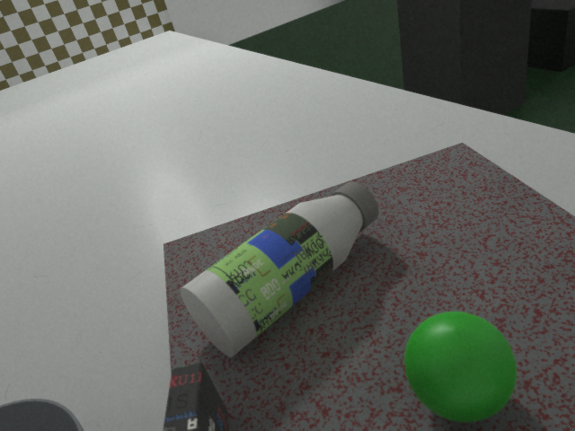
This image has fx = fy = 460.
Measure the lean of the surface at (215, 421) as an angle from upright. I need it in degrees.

0

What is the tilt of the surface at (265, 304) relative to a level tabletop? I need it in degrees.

78

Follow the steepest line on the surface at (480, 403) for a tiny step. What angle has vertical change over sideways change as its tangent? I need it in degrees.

77

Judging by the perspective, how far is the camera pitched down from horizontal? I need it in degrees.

34

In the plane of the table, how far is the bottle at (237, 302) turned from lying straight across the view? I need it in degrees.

43

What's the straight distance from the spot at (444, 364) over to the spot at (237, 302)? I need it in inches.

4

